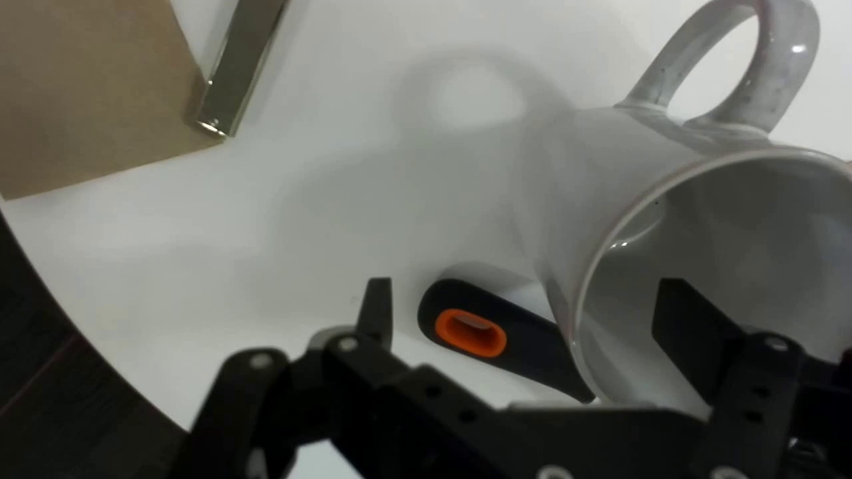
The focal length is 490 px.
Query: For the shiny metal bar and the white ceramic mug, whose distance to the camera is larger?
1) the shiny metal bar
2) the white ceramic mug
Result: 1
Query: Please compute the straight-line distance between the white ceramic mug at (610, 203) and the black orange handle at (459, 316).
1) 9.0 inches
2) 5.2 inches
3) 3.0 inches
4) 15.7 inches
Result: 2
